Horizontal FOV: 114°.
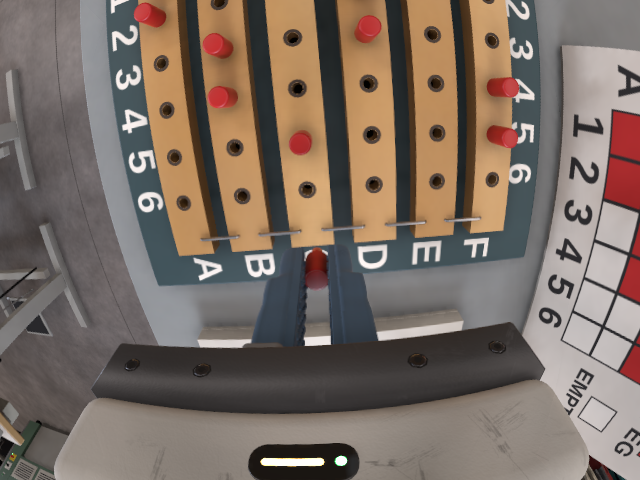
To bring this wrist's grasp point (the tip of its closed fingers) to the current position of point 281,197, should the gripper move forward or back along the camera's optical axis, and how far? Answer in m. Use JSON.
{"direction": "forward", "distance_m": 0.042}

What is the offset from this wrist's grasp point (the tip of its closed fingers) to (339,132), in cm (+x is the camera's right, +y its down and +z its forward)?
(1.3, -7.8, 2.5)

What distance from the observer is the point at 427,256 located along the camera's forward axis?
8.80 inches

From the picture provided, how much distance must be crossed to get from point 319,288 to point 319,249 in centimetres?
2.9

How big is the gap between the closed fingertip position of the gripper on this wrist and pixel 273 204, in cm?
6.3

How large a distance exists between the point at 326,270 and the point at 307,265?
10 millimetres

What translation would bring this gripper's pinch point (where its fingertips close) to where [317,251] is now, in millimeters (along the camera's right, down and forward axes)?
(0, -6, -1)

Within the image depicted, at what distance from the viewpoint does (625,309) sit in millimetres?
167

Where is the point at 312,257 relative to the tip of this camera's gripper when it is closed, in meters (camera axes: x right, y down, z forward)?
(-0.002, -0.003, -0.006)

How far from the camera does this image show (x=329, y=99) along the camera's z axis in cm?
18.0

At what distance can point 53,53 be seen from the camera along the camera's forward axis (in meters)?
0.828

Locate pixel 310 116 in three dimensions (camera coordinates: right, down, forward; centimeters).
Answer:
(-0.5, -7.0, 17.1)

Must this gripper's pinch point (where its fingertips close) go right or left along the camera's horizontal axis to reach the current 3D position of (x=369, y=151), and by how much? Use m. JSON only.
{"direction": "right", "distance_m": 0.030}

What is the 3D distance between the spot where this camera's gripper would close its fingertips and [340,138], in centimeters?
8.0

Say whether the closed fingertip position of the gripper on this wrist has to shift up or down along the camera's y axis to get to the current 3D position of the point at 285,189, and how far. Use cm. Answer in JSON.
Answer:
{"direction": "up", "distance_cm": 4.2}

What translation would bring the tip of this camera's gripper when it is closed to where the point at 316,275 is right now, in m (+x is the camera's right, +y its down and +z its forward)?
(0.000, 0.004, -0.017)

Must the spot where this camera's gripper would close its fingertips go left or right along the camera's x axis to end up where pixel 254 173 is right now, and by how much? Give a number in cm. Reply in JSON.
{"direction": "left", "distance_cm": 3.7}

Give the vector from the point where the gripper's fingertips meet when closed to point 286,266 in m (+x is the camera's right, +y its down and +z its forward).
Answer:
(-0.013, 0.000, -0.022)

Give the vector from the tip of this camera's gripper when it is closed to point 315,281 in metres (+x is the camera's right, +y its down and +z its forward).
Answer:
(-0.001, 0.007, -0.016)
